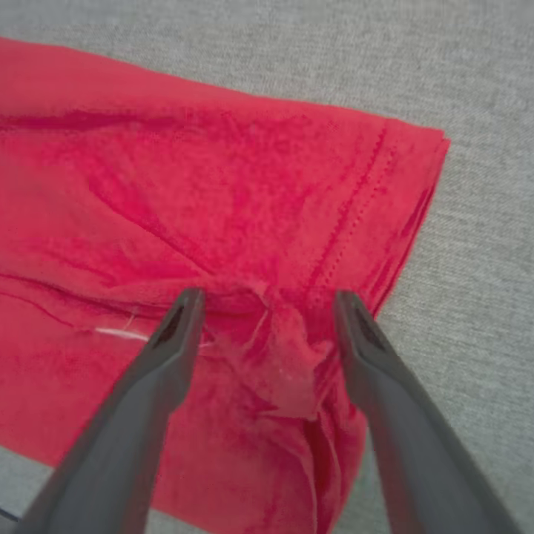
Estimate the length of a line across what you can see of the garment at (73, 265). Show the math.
Real size: about 15.0 cm
Opposite edges: (32, 457), (117, 62)
Size in pixels = sqrt((117 - 32)^2 + (457 - 62)^2) = 404 px
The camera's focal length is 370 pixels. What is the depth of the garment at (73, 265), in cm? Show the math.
Depth = focal length * real size / size in pixels = 370 * 15.0 / 404 = 13.7 cm
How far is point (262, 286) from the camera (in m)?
0.115
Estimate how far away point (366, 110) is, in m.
0.120
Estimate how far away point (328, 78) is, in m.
0.124
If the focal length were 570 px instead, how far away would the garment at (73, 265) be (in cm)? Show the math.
Depth = focal length * real size / size in pixels = 570 * 15.0 / 404 = 21.2 cm
